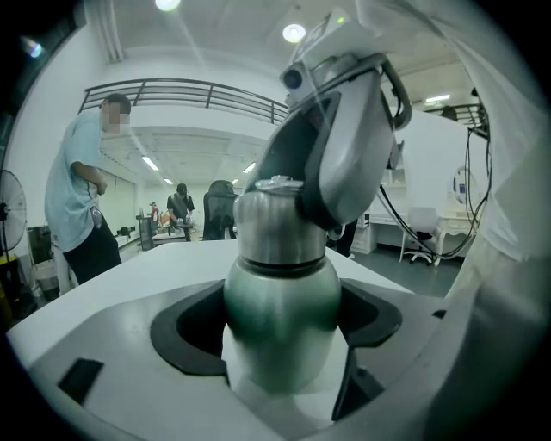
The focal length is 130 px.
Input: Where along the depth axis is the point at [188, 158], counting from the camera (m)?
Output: 3.28 m
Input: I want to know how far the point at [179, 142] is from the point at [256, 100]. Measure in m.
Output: 2.16 m
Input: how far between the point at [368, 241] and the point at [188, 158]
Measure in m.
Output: 5.50 m
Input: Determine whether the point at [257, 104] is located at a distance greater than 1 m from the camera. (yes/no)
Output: yes
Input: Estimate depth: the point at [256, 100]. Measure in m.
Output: 2.51 m
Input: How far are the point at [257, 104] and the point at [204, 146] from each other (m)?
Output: 1.72 m
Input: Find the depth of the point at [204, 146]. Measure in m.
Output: 2.84 m
